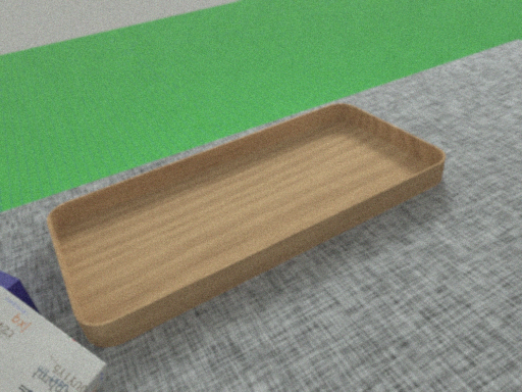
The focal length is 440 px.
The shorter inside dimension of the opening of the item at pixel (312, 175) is 11.5 cm.
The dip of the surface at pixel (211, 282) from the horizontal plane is 90°.
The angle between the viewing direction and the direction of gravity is 54°.
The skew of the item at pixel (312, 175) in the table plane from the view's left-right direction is 30°.
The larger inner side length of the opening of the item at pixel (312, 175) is 24.4 cm.
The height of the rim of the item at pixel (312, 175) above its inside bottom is 1.6 cm.
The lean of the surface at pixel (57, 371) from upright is 66°.
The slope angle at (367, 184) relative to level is 0°.
